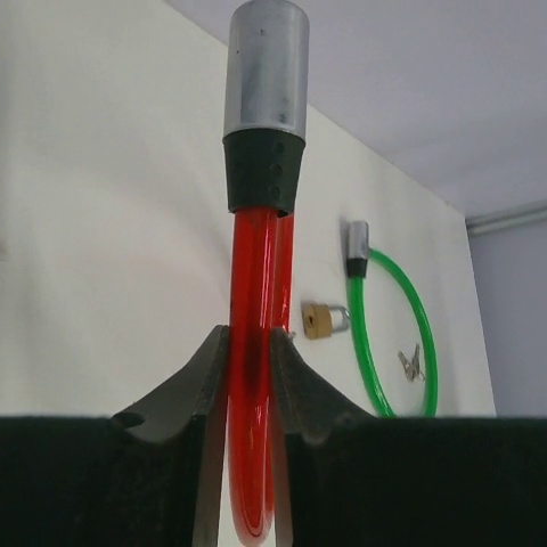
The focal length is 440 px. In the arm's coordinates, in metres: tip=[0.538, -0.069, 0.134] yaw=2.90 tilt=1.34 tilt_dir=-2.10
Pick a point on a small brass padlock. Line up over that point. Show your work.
Small brass padlock: pixel (317, 313)
Going straight down, the gripper lands at: (66, 365)
Offset right in the image ≈ 0.206 m
Offset up in the image ≈ 0.064 m
Image right, in the arm's axes = (cos(yaw), sin(yaw)) = (cos(2.90), sin(2.90)) = (-0.971, 0.239)
Image up, in the arm's axes = (-sin(yaw), cos(yaw)) = (-0.239, -0.971)
Move = offset right × image right + offset up × image up = 0.206 × (-0.971, 0.239) + 0.064 × (-0.239, -0.971) = (-0.215, -0.013) m
Goal = tip + move = (0.538, -0.069) + (-0.215, -0.013) = (0.323, -0.082) m
Distance to move = √((-0.215)² + (-0.013)²) = 0.215 m
Lined up before the move (within 0.02 m)? 0.215 ≥ 0.02, so no
